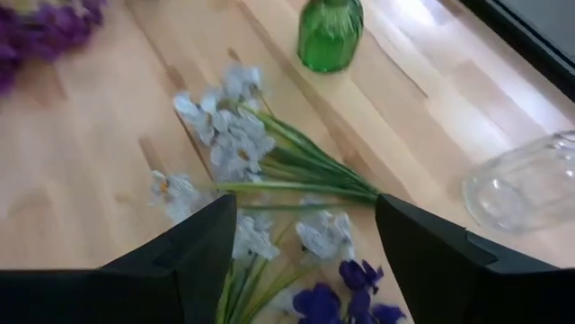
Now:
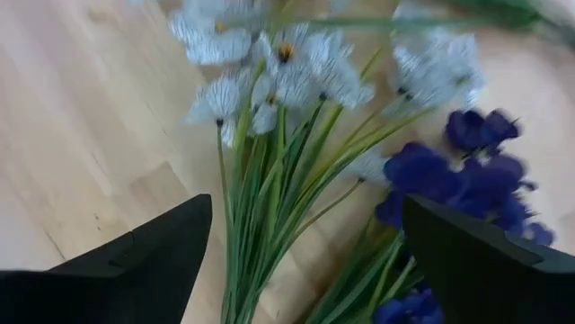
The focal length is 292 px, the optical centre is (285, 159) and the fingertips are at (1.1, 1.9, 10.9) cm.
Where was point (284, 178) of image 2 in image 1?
[227, 310]
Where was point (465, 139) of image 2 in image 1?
[352, 280]
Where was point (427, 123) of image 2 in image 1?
[327, 269]
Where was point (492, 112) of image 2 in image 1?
[363, 261]
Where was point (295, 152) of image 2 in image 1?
[237, 290]
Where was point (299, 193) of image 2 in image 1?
[238, 320]
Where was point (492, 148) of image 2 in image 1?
[369, 286]
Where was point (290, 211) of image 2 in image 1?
out of view
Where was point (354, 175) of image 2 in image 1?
[280, 310]
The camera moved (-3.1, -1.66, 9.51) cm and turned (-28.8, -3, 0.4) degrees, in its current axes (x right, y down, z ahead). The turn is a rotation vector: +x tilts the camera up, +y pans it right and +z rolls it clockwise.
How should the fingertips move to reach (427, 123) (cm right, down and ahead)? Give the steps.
Same point in image 1: (327, 269)
Lens distortion: small
Without the rotation = (327, 269) rotated by (28.8, 3, -0.4) degrees = (341, 117)
Disparity in x = 341 − 427 = -86 px
Pixels from centre = 341 − 285 = 56 px
Depth = (focal length × move right − pixels from centre × move ahead) ÷ disparity = (292 × (-3.1) − 56 × 9.51) ÷ (-86) = (-905.2 − 532.56) ÷ (-86) = -1437.76 ÷ (-86) = 16.7 cm
Right of the camera = (x − centre x) × depth ÷ focal length = (427 − 285) × 16.7 ÷ 292 = 8.1 cm
Down from the camera = (y − centre y) × depth ÷ focal length = (123 − 159) × 16.7 ÷ 292 = -2.1 cm
Offset = (right, down, depth) − fingertips = (8.1, -2.1, 16.7) − (1.1, 1.9, 10.9) = (7.0, -4.0, 5.8) cm
Between the fingers? no
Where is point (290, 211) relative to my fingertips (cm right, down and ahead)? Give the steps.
Same point in image 1: out of view, so can't triangulate
Depth ≈ 15.3 cm
Right of the camera = (x − centre x) × depth ÷ focal length = (290 − 285) × 15.3 ÷ 292 = 0.3 cm
Down from the camera = (y − centre y) × depth ÷ focal length = (211 − 159) × 15.3 ÷ 292 = 2.7 cm
Offset = (right, down, depth) − fingertips = (0.3, 2.7, 15.3) − (1.1, 1.9, 10.9) = (-0.8, 0.8, 4.4) cm
Between the fingers? no
